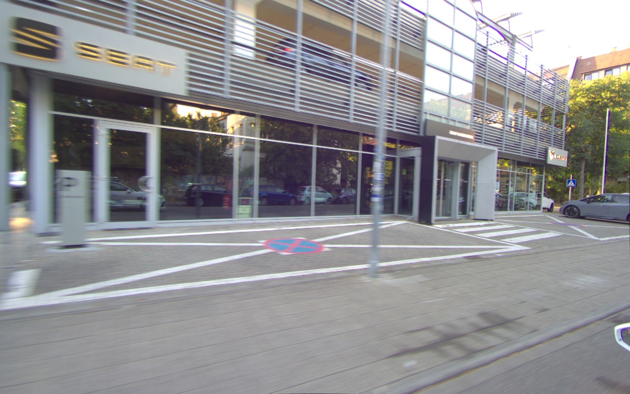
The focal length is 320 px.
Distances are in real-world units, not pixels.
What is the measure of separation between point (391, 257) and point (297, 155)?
76.3 ft

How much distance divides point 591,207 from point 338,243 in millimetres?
18012

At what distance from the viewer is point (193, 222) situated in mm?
8711

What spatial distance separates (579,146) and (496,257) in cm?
2324

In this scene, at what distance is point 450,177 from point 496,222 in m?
2.56

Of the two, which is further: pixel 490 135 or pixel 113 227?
pixel 490 135

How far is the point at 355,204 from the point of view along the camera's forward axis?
12.1 metres

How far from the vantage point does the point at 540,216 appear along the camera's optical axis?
17.0m

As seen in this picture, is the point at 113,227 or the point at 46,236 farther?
the point at 113,227

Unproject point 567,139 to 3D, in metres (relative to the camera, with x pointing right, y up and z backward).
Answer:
(18.45, 4.23, -23.79)

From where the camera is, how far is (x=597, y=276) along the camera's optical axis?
20.6 feet

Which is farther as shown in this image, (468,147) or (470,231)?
(468,147)

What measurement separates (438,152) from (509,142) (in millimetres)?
7330

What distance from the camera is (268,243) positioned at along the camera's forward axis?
7.02m

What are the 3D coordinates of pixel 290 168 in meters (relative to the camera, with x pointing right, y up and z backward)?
(-2.43, 2.66, -29.38)

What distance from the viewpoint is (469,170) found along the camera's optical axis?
16.8 meters

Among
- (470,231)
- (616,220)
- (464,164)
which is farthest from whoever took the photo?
(616,220)

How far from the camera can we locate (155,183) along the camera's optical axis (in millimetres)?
8098

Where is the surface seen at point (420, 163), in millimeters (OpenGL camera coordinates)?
(3768, 1254, -11770)

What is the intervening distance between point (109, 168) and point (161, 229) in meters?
1.79

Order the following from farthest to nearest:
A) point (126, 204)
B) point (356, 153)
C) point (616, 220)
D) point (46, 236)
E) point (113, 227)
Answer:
point (616, 220), point (356, 153), point (126, 204), point (113, 227), point (46, 236)

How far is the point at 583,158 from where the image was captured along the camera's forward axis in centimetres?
2414

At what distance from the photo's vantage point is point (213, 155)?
81.6ft
